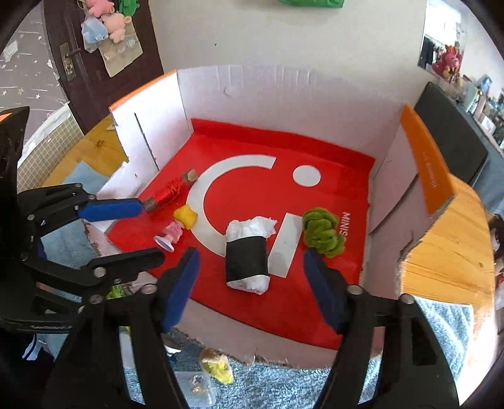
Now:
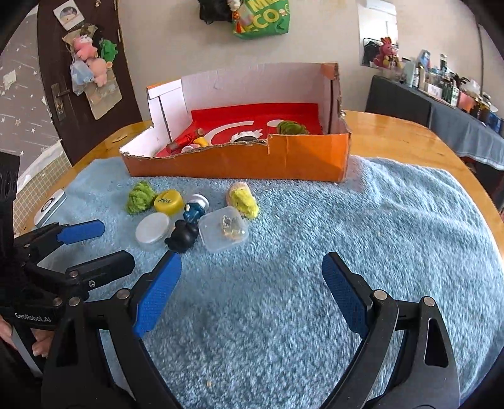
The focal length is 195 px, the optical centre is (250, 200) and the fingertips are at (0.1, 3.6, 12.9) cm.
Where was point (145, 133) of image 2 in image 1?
[117, 174]
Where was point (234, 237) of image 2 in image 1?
[201, 393]
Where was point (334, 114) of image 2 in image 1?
[395, 227]
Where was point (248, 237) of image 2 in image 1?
[216, 396]
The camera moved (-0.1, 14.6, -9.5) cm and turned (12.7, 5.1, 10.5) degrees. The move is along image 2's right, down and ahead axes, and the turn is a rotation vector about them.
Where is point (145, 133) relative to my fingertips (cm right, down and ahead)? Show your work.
Same point in image 1: (117, 174)
Lens distortion: too large to triangulate
Depth ≈ 26.0 cm
Right of the camera ≈ -16.4 cm
Down from the camera ≈ -10.5 cm
From the fingertips = (right, down, depth) - fingertips = (-16.4, -10.5, 26.0) - (0.1, 3.6, 12.9) = (-16.5, -14.1, 13.1) cm
Would closing now pinch that exact spot? no
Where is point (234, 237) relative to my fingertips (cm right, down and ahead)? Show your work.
Same point in image 1: (201, 393)
Lens distortion: too large to triangulate
Depth ≈ 13.6 cm
Right of the camera = (x - centre x) × depth / focal length = (234 - 250) × 13.6 / 195 = -1.1 cm
Down from the camera = (y - centre y) × depth / focal length = (237 - 200) × 13.6 / 195 = 2.6 cm
From the fingertips = (right, down, depth) - fingertips = (-1.1, 2.6, 13.6) - (0.1, 3.6, 12.9) = (-1.2, -1.0, 0.7) cm
Would closing now pinch that exact spot? maybe
